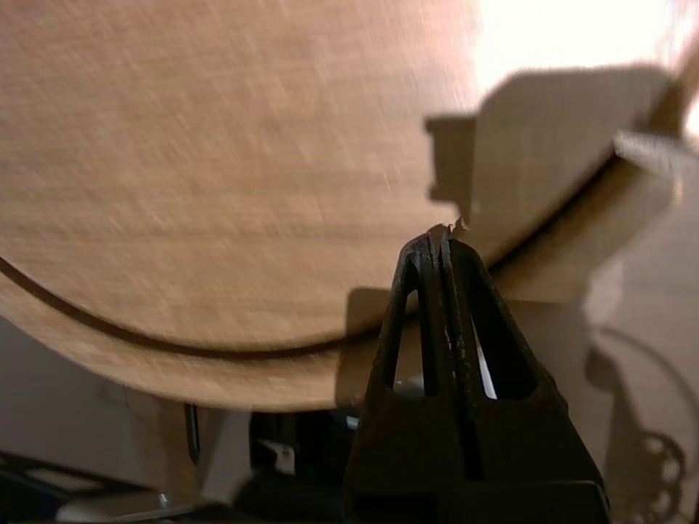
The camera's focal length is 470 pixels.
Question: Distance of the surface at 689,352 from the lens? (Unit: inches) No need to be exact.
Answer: 24 in.

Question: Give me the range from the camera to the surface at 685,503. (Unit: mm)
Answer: 646 mm.

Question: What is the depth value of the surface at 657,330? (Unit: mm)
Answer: 610 mm.

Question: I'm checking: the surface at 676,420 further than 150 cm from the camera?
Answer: No.

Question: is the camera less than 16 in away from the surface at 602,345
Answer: No.

